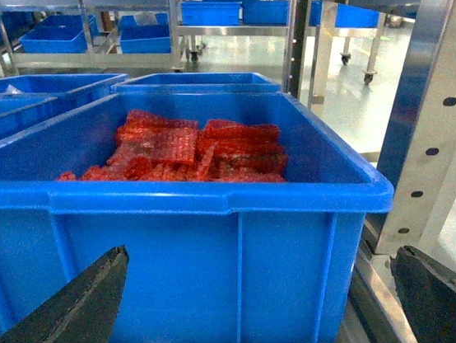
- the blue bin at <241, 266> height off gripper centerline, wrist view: down: 0.114 metres
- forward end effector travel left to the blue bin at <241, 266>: 0.110 metres
